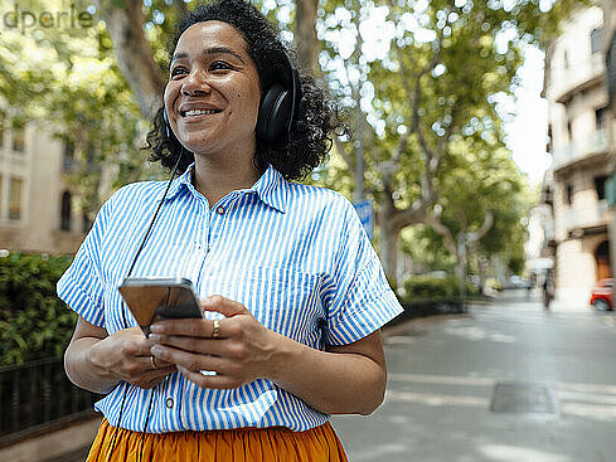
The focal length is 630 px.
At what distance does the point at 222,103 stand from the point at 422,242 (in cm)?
4314

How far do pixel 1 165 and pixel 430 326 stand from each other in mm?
19791

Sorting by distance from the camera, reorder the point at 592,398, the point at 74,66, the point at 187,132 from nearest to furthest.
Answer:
the point at 187,132 < the point at 592,398 < the point at 74,66

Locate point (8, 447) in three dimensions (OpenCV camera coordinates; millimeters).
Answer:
(-2282, 1649, 4714)

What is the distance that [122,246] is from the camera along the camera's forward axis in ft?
5.06

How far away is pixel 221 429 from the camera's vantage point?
4.48 ft

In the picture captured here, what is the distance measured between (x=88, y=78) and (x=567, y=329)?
49.7 ft

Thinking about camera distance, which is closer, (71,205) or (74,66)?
(74,66)

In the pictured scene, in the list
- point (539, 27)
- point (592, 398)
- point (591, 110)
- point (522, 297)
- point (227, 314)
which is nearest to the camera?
point (227, 314)

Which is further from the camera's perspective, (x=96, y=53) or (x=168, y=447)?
(x=96, y=53)

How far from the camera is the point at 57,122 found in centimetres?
1916

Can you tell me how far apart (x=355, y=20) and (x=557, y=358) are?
785 cm

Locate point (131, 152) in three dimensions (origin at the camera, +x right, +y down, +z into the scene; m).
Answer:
(-4.98, -2.20, 17.58)

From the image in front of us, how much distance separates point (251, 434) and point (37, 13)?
1479 cm

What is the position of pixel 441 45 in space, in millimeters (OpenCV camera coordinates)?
(2773, -3852, 13174)

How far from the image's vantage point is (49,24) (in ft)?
41.6

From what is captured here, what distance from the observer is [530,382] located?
9.42 metres

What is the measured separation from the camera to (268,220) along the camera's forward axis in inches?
58.9

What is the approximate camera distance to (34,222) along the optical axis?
29.7 metres

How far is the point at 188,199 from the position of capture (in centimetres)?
160

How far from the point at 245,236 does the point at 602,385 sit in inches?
360

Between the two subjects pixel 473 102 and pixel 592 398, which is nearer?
pixel 592 398

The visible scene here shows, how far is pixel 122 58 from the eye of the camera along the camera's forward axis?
663cm
